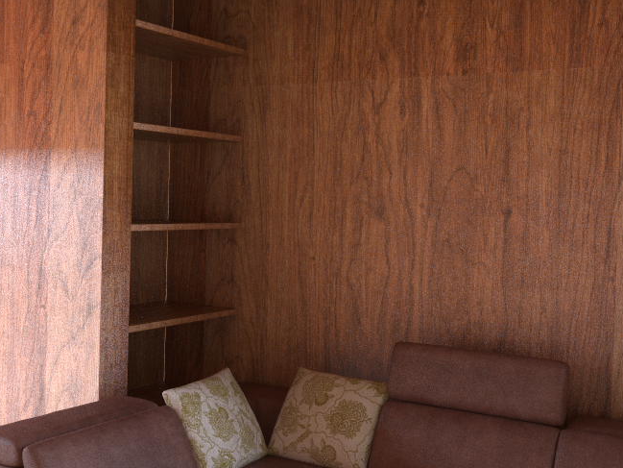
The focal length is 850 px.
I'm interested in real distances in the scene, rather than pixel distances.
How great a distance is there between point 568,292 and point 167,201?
1.86m

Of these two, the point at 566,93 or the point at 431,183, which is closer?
the point at 566,93

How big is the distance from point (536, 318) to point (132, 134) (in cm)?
161

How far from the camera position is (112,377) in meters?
3.10

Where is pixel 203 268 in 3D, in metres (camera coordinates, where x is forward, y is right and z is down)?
(3.85, -0.49, 0.16)

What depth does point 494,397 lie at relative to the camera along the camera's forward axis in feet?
9.53

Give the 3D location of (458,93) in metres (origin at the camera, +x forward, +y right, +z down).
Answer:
(3.21, 0.55, -0.53)

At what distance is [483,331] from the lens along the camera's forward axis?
3.18m

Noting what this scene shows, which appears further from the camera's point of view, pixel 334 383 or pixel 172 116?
pixel 172 116

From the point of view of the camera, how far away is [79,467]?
8.11 feet

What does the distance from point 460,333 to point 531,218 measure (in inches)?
20.1

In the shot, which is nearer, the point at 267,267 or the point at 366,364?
the point at 366,364

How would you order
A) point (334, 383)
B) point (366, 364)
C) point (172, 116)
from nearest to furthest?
1. point (334, 383)
2. point (366, 364)
3. point (172, 116)

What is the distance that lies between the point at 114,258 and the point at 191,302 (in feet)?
2.83

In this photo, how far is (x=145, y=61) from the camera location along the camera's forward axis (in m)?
3.77

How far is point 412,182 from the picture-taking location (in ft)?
10.9

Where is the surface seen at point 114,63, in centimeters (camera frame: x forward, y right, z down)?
(303, -71, -61)

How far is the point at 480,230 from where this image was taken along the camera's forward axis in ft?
10.4

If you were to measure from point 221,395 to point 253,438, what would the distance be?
0.20 m

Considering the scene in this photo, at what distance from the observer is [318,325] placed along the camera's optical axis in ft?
11.6

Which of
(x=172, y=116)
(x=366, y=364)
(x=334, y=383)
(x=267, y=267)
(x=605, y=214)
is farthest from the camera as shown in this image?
(x=172, y=116)

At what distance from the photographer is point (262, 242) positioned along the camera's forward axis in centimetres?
368

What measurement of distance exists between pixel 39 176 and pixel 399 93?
4.64 ft
